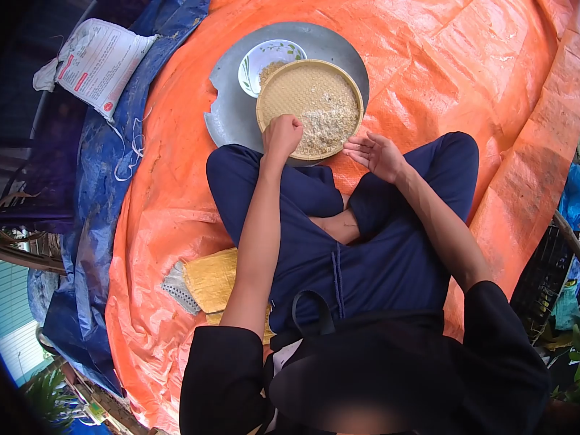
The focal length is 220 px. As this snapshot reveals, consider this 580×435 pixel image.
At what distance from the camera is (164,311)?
771mm

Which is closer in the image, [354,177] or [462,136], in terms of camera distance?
[462,136]

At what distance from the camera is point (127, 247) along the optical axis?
765mm

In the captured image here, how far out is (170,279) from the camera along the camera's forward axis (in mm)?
691

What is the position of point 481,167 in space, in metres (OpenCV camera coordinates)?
(0.610, -0.158, 0.507)

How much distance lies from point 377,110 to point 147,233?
2.879 feet

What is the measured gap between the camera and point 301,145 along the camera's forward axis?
1.817 feet

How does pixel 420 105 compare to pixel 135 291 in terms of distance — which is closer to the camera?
pixel 420 105

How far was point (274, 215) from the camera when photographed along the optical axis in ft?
1.374

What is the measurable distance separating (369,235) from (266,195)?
0.833 feet

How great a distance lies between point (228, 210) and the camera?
45.2 centimetres

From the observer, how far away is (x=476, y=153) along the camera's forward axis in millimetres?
368

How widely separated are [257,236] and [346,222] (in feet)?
0.726

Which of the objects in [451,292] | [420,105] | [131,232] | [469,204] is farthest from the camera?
[131,232]

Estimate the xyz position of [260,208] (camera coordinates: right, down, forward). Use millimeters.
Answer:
(-54, -16, 404)

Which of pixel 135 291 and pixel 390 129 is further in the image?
pixel 135 291

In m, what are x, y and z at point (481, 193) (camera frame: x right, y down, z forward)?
(0.618, -0.072, 0.523)

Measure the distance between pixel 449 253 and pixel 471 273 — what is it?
5.7 centimetres

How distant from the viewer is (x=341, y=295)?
348 mm

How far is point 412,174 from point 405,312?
262 millimetres

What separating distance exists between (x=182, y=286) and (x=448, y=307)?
812 millimetres

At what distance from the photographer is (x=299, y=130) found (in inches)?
18.37

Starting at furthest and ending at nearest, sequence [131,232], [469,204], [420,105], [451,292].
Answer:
1. [131,232]
2. [420,105]
3. [451,292]
4. [469,204]
